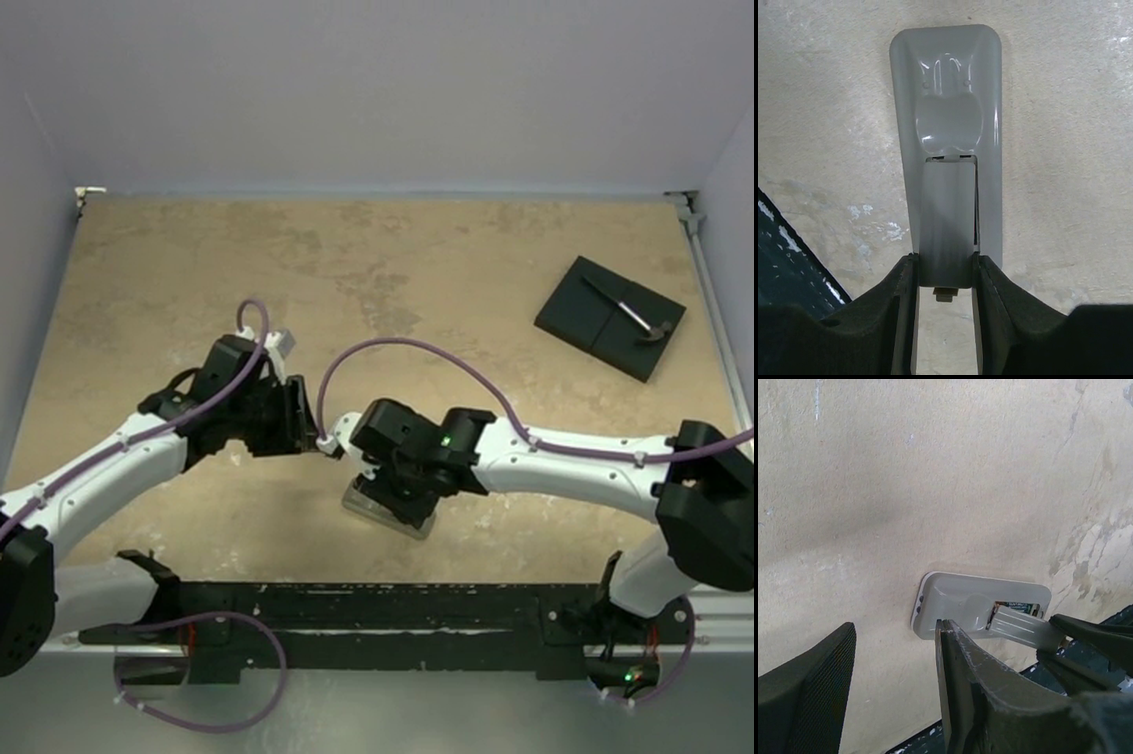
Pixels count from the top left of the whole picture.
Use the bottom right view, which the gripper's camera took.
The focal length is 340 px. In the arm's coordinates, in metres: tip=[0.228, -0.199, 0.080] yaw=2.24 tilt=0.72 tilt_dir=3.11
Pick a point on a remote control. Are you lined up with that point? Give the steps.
Remote control: at (964, 594)
Spot straight below the gripper: (846, 577)
Error right in the picture ≈ 0.079 m
Error up in the picture ≈ -0.021 m
Picture right, in the arm's axes = (cos(yaw), sin(yaw)) = (cos(2.24), sin(2.24)) = (-0.620, 0.784)
Picture up, in the arm's axes = (-sin(yaw), cos(yaw)) = (-0.784, -0.620)
Move = error right · picture right + error up · picture up = 0.079 · (-0.620, 0.784) + (-0.021) · (-0.784, -0.620) = (-0.033, 0.075) m
New position = tip + move = (0.228, -0.199) + (-0.033, 0.075) = (0.195, -0.124) m
Distance to move = √((-0.033)² + 0.075²) = 0.082 m
Lined up (within 0.02 m)? 0.082 ≥ 0.02, so no
